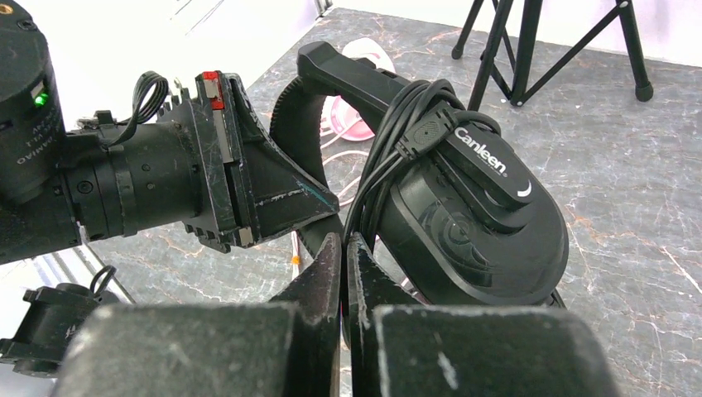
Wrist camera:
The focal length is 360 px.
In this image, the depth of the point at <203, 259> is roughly 52.0 centimetres.
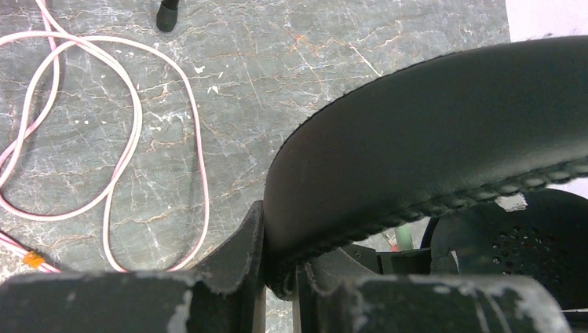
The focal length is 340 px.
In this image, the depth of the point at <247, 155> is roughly 36.2 centimetres.
